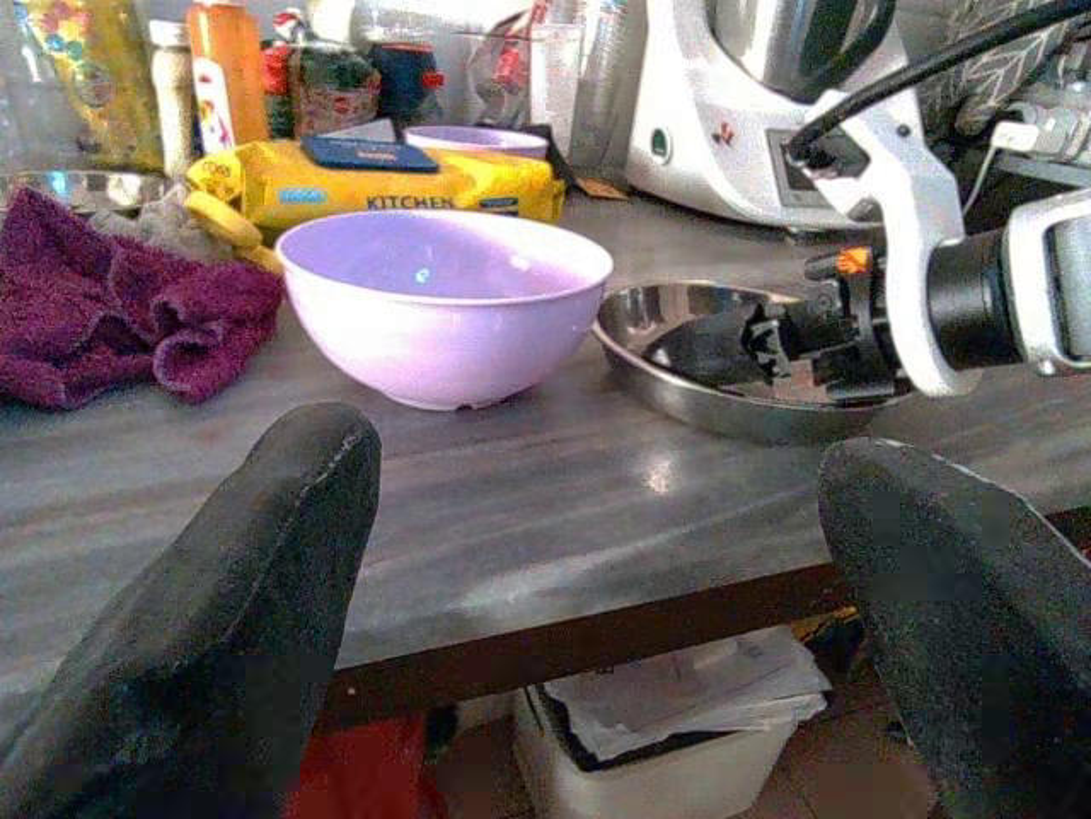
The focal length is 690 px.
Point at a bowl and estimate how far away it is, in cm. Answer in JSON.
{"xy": [445, 307], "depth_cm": 24.5}
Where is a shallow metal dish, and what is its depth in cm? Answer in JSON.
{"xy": [638, 314], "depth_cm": 36.5}
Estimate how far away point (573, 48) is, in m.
0.75
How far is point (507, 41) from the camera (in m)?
0.74
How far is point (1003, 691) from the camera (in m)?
0.07
